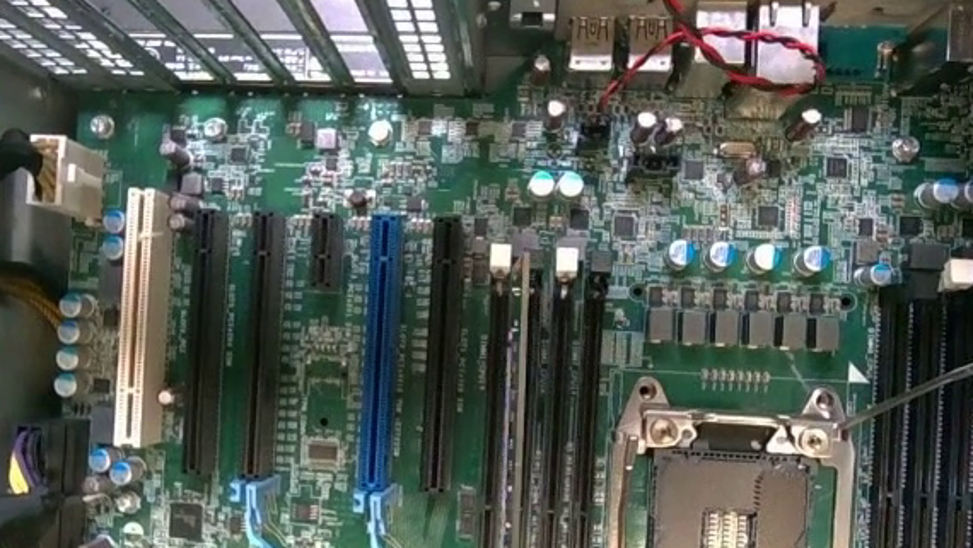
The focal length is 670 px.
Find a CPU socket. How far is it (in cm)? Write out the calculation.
Pixel: (731, 528)
Endpoints: (606, 533), (853, 545)
Span in pixels = √((853 − 606)² + (545 − 533)²) = 247 px
True span ≈ 7.9 cm
Depth = focal length × true span ÷ span in pixels = 670 × 7.9 ÷ 247 = 21.4 cm
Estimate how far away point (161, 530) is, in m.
0.23
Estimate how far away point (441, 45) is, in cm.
19.2
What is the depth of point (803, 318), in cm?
21.1
